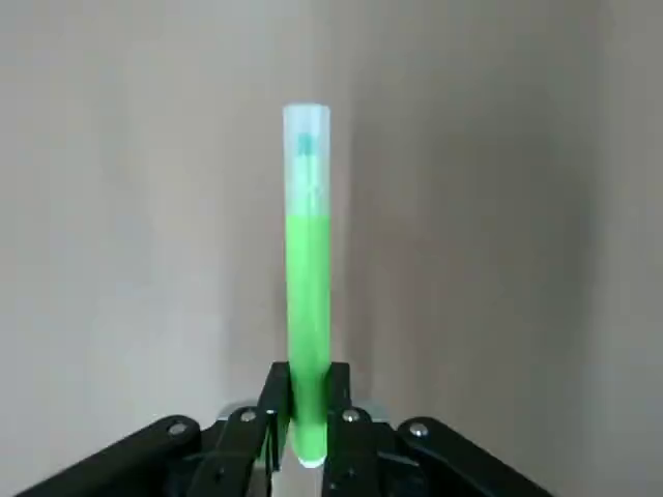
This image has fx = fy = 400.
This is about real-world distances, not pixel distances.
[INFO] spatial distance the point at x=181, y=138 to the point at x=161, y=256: 7.2 centimeters
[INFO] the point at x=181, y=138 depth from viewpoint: 23.7 centimeters
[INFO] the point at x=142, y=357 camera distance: 24.4 centimeters
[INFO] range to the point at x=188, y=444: 10.0 centimeters
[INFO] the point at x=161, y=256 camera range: 24.1 centimeters
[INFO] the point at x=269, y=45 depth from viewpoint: 23.5 centimeters
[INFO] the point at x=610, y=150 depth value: 23.8 centimeters
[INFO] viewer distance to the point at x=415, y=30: 23.4 centimeters
